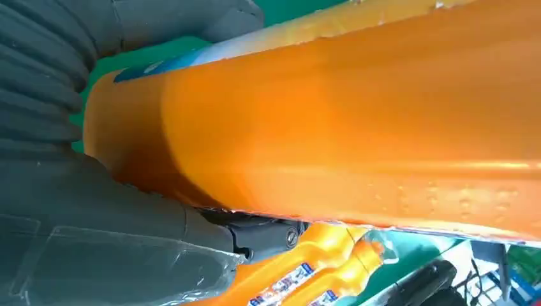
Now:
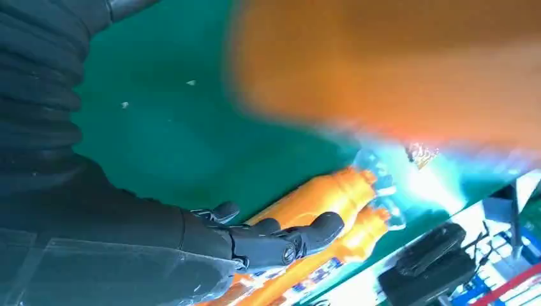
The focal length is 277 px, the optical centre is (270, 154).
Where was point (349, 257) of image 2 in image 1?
[344, 290]
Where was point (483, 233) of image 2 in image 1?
[473, 272]
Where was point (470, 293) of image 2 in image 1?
out of view
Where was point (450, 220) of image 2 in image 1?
[440, 257]
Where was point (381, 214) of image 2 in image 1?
[375, 247]
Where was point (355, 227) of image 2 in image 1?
[350, 260]
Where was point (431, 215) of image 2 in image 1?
[422, 250]
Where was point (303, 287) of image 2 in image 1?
out of view
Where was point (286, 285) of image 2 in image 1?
out of view
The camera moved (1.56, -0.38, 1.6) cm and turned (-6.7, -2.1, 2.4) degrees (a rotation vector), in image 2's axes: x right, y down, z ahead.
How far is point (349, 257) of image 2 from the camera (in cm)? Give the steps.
In image 1: (344, 290)
Lens distortion: small
With the camera's turn undone = (344, 290) rotated by (6.7, 2.1, -2.4) degrees = (356, 250)
Parallax in x = 356 − 349 = 7 px, too small to triangulate
Depth by eye ≈ 40.2 cm
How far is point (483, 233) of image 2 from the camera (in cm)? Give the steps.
In image 1: (473, 272)
Lens distortion: small
With the camera's turn undone = (473, 272) rotated by (6.7, 2.1, -2.4) degrees = (484, 230)
Parallax in y = 230 − 233 = -3 px, too small to triangulate
Depth by eye ≈ 89.4 cm
